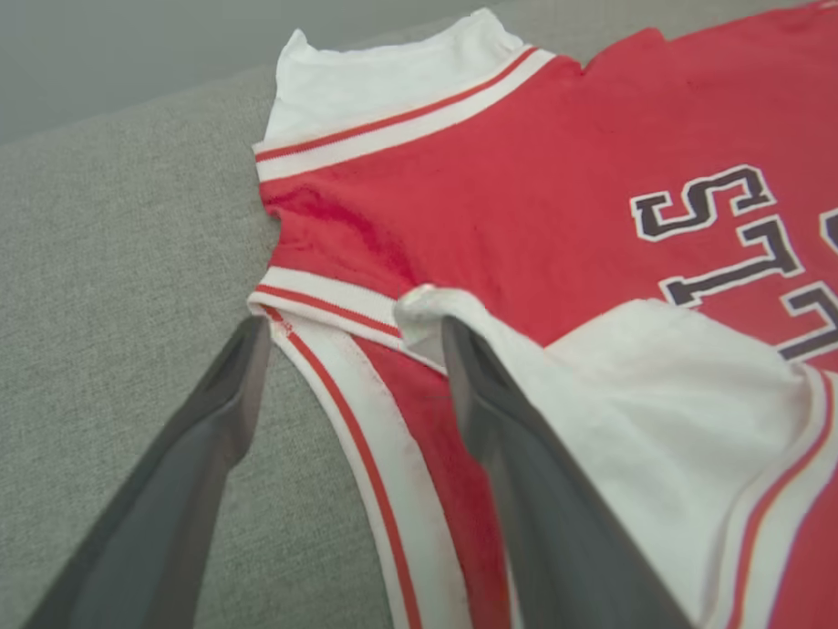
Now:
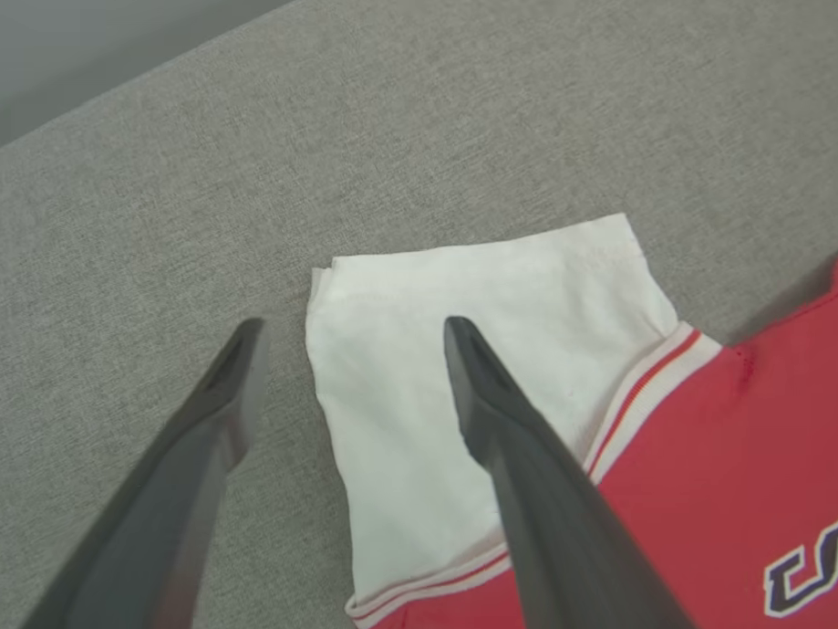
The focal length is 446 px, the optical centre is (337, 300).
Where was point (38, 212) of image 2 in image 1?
[174, 108]
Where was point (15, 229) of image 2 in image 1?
[153, 117]
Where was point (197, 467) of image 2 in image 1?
on the gripper
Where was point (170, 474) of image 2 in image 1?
on the gripper
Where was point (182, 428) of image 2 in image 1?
on the gripper
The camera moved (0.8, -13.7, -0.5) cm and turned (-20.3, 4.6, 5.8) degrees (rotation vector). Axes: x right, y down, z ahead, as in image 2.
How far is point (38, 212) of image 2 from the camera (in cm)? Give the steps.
Same point in image 1: (174, 108)
Lens distortion: small
With the camera's turn undone = (174, 108) rotated by (20.3, -4.6, -5.8) degrees = (47, -111)
Shift in y = -111 - 212 = -323 px
Pixels from centre = -111 - 300 = -411 px
Depth = (focal length * move down - pixels from centre * move ahead) / shift = (446 * (-13.7) - (-411) * (-0.5)) / (-323) = (-6110.2 - 205.5) / (-323) = -6315.7 / (-323) = 19.6 cm
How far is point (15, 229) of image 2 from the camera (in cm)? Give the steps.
Same point in image 1: (153, 117)
Lens distortion: small
With the camera's turn undone = (153, 117) rotated by (20.3, -4.6, -5.8) degrees = (23, -95)
Shift in y = -95 - 229 = -324 px
Pixels from centre = -95 - 300 = -395 px
Depth = (focal length * move down - pixels from centre * move ahead) / shift = (446 * (-13.7) - (-395) * (-0.5)) / (-324) = (-6110.2 - 197.5) / (-324) = -6307.7 / (-324) = 19.5 cm
